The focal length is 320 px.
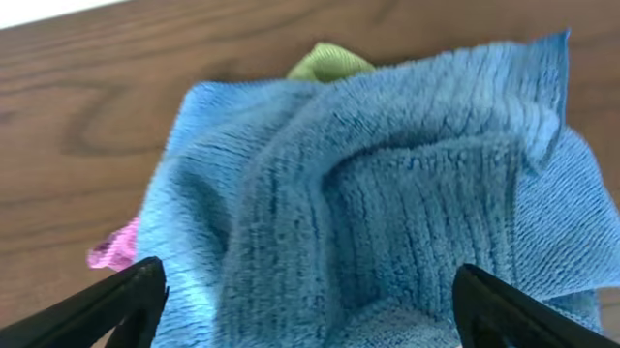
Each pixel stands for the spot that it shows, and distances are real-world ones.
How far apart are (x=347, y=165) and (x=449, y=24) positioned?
138mm

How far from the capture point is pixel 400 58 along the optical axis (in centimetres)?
19.9

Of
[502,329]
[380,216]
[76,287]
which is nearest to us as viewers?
[502,329]

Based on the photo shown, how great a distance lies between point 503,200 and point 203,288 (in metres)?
0.13

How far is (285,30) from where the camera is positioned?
0.21m

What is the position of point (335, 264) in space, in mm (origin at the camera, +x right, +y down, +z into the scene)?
(11, 36, 122)

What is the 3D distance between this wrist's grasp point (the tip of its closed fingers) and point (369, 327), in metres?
0.04

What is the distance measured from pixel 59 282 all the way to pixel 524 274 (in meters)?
0.24

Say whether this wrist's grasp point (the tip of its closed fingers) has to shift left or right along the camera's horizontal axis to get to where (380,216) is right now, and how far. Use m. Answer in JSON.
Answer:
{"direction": "right", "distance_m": 0.029}

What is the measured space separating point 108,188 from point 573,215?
24.3 cm

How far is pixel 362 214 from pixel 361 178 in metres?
0.01

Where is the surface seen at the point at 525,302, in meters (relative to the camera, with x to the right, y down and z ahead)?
(0.043, 0.025, 0.061)

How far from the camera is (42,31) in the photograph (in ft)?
0.71

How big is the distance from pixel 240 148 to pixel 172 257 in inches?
2.23

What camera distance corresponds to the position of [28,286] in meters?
0.18

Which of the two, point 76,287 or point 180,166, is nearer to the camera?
point 180,166

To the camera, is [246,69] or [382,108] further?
[246,69]

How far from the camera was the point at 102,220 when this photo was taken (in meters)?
0.19

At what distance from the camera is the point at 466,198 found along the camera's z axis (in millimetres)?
122

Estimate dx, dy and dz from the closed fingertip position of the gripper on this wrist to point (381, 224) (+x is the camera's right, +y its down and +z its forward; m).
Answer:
(0.029, -0.014, 0.029)

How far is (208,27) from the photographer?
0.689ft

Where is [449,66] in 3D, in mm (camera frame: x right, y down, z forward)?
(72, -54, 158)

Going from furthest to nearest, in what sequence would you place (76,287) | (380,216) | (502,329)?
(76,287) → (380,216) → (502,329)

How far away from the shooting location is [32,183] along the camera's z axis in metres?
0.20

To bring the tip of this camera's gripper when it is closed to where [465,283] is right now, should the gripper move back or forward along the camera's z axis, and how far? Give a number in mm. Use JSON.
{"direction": "back", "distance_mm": 19}

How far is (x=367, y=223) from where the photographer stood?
4.90 inches
